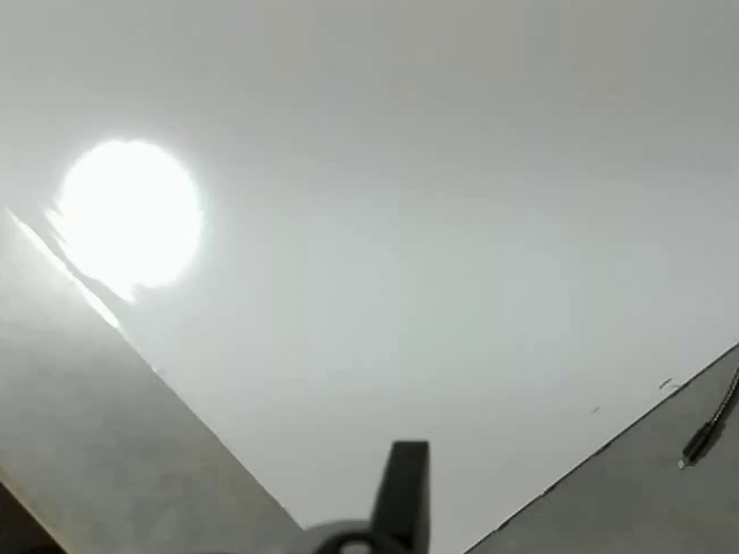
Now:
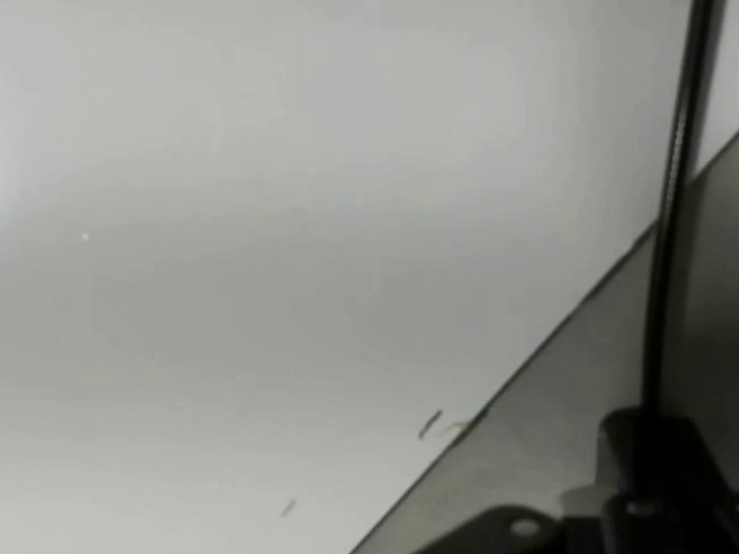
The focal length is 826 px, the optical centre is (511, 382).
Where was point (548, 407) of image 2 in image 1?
[725, 385]
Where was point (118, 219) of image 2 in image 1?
[572, 275]
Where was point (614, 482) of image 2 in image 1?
on the gripper
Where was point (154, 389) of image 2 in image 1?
[561, 346]
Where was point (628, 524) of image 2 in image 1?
on the gripper
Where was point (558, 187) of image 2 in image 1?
out of view
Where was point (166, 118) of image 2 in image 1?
[603, 242]
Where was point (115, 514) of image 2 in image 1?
[524, 400]
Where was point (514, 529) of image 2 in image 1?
on the gripper
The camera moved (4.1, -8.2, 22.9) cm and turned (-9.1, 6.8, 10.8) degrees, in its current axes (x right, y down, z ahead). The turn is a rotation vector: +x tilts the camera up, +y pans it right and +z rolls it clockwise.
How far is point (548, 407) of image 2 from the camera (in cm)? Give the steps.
Match in image 1: (725, 385)
Lens distortion: small
Corrected for the turn = (725, 385) rotated by (9.1, -6.8, -10.8) degrees = (610, 224)
Disparity in y = 224 - 407 = -183 px
Pixels from centre = 224 - 382 = -158 px
Depth = (focal length * move down - pixels from centre * move ahead) / disparity = (826 * (-8.2) - (-158) * 22.9) / (-183) = (-6773.2 - (-3618.2)) / (-183) = -3155 / (-183) = 17.2 cm
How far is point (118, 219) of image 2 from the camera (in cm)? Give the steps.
Match in image 1: (572, 275)
Lens distortion: small
Corrected for the turn = (572, 275) rotated by (9.1, -6.8, -10.8) degrees = (440, 138)
Disparity in x = 440 - 118 = 322 px
Pixels from centre = 440 - 511 = -71 px
Depth = (focal length * move right - pixels from centre * move ahead) / disparity = (826 * 4.1 - (-71) * 22.9) / 322 = (3386.6 - (-1625.9)) / 322 = 5012.5 / 322 = 15.6 cm
